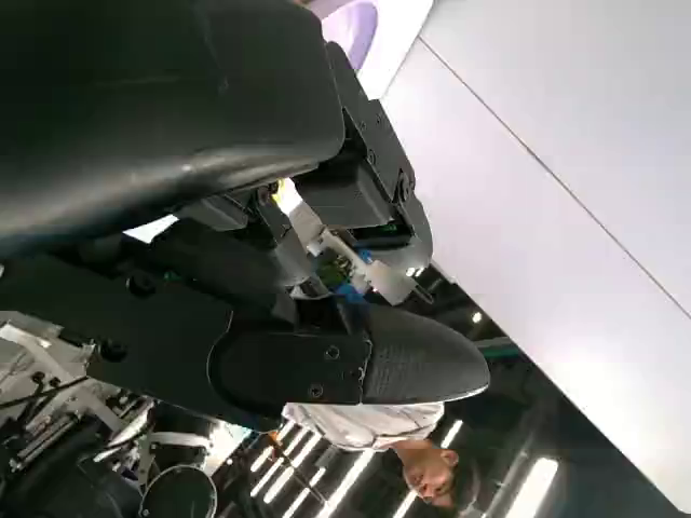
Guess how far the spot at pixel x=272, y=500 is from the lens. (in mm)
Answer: 3160 millimetres.
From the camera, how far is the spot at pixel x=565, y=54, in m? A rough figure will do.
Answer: 0.50 metres from the camera.
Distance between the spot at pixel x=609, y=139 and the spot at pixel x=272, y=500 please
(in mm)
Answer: The distance is about 3405 millimetres.
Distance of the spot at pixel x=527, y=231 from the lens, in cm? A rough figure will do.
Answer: I'd say 68 centimetres.
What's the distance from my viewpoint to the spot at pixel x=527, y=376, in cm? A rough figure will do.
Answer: It's 295 centimetres away.
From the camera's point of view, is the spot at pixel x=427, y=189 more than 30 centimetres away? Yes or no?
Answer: yes
